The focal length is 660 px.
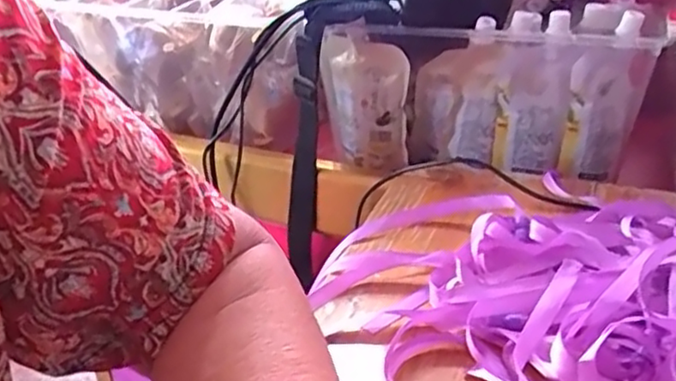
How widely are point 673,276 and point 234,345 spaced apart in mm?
217

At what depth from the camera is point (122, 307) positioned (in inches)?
9.67

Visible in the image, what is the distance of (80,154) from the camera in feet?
0.721

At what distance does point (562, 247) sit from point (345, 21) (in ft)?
0.909

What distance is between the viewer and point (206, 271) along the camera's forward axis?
0.263 m

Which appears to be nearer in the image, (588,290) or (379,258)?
(588,290)

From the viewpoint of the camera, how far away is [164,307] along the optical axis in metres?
0.256

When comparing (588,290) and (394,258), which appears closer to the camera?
(588,290)

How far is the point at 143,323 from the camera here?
0.256 metres

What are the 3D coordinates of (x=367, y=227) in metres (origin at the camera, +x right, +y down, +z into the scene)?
(0.020, 0.026, 0.465)

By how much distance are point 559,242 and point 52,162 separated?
275 mm

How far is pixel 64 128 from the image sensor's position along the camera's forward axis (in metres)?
0.215

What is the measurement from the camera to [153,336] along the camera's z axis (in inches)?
10.22

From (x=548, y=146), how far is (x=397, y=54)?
0.150 metres

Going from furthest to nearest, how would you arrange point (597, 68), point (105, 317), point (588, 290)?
point (597, 68) > point (588, 290) > point (105, 317)

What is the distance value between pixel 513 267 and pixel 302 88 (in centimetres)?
26.9

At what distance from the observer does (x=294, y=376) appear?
22.3cm

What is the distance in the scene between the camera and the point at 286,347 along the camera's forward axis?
0.236 metres

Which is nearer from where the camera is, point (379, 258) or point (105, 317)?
point (105, 317)

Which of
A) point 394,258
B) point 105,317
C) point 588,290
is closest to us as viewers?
point 105,317

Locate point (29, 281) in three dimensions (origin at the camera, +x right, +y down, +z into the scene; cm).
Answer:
(-10.4, 3.1, 22.3)

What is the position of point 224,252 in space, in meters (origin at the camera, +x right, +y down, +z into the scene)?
(-0.047, 0.025, 0.271)

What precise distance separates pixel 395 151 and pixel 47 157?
439 millimetres
